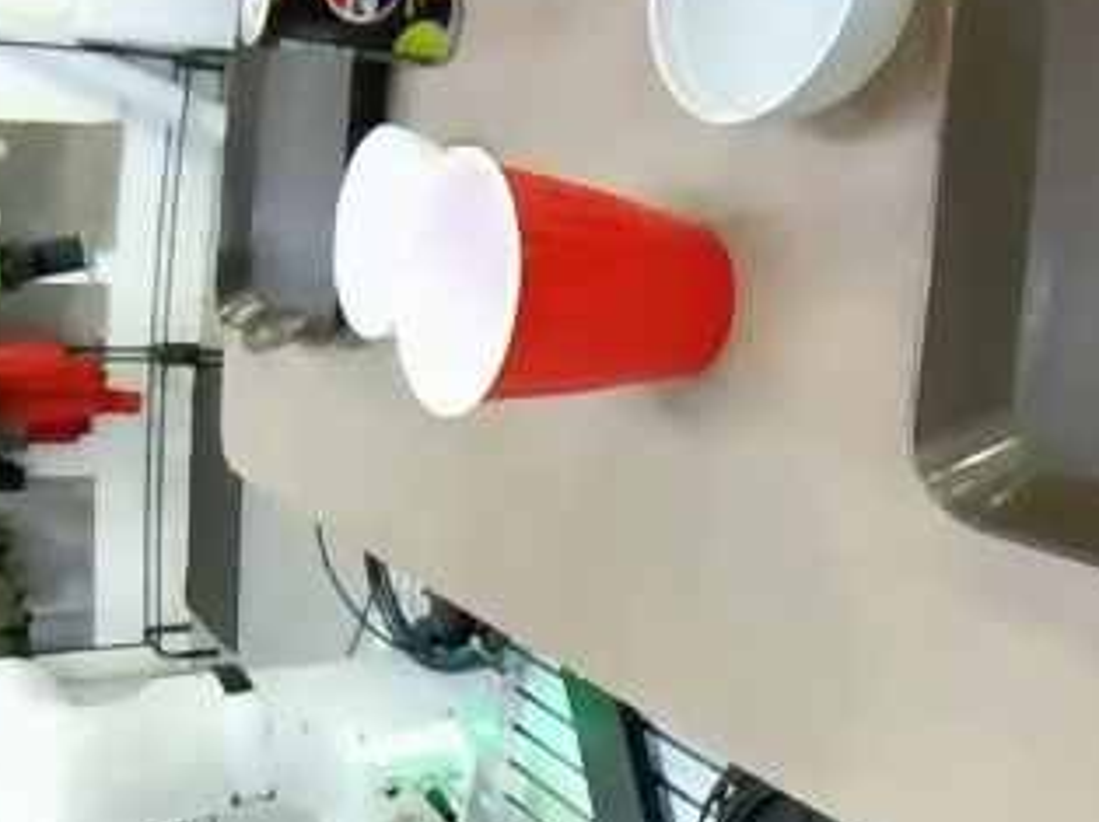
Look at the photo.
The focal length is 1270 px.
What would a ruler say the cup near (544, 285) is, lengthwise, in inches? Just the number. 5.0
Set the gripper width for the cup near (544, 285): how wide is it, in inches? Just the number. 3.1
